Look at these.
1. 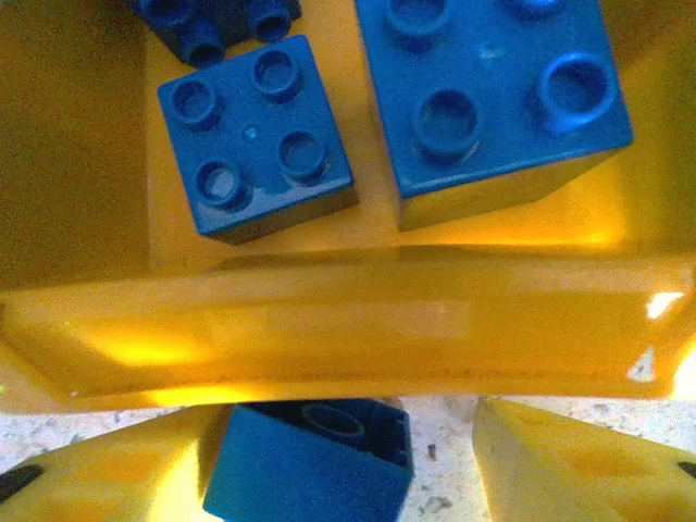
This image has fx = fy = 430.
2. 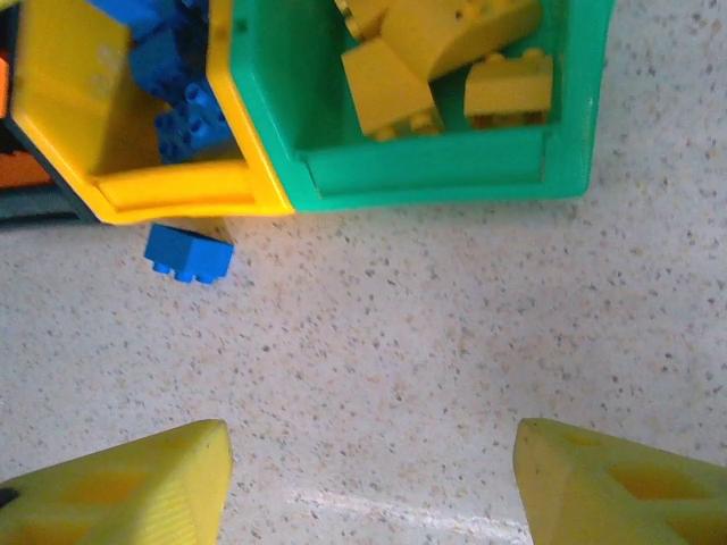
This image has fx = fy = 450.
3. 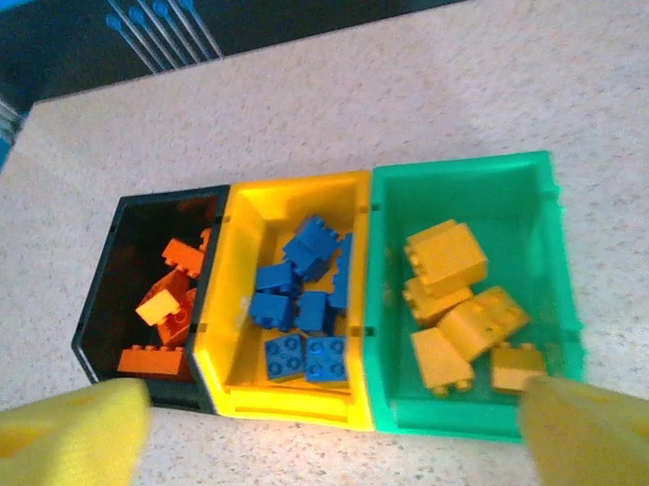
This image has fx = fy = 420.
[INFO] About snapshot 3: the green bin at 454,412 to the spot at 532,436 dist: 183 mm
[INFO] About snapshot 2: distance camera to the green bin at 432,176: 171 mm
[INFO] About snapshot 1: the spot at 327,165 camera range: 79 mm
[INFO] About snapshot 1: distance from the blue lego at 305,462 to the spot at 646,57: 84 mm
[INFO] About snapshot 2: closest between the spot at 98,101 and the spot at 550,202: the spot at 550,202
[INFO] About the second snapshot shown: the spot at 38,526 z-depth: 58 mm
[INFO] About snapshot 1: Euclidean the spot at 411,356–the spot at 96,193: 67 mm
